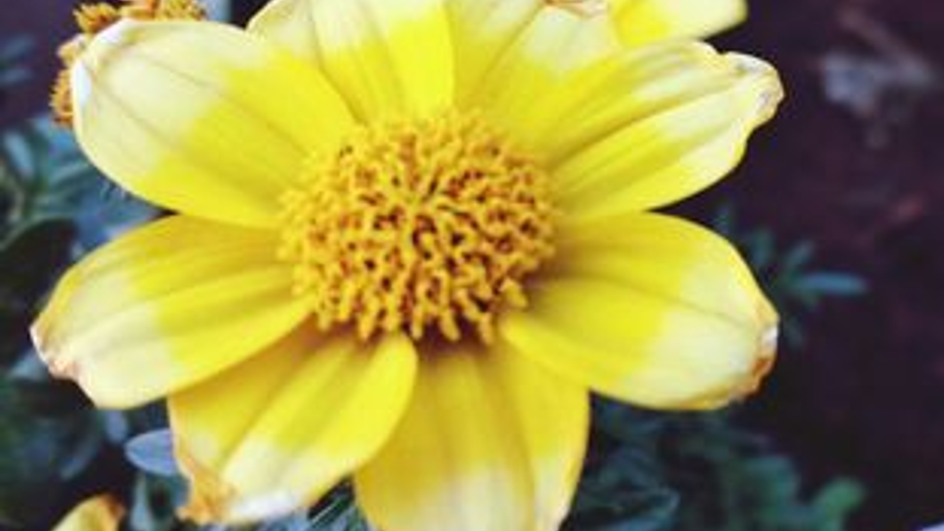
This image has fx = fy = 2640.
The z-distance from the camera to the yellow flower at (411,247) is one hundred sixty-eight millimetres.
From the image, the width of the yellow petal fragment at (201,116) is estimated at twelve millimetres.
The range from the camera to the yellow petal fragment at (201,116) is one hundred seventy-three millimetres.
